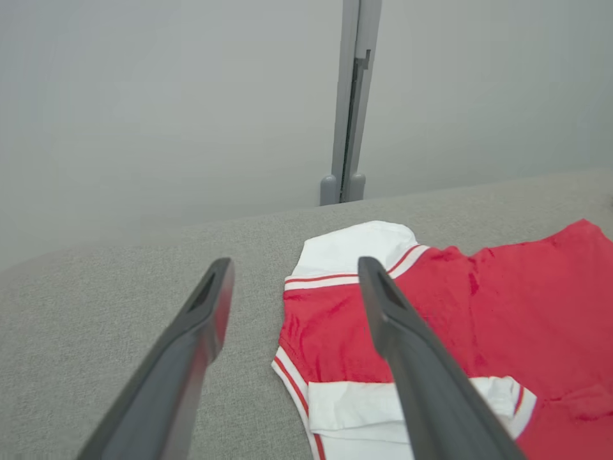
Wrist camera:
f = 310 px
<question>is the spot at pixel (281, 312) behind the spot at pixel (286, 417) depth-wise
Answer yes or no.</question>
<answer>yes</answer>
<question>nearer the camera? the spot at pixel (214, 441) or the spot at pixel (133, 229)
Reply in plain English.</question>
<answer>The spot at pixel (214, 441) is the nearer one.</answer>
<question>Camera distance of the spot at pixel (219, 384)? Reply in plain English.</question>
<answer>The spot at pixel (219, 384) sits about 0.234 m away.</answer>
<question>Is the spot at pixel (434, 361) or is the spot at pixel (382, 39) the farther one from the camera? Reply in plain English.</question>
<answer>My answer is the spot at pixel (382, 39).</answer>
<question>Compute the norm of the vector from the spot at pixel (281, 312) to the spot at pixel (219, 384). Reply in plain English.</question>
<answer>Close to 0.082 m.</answer>
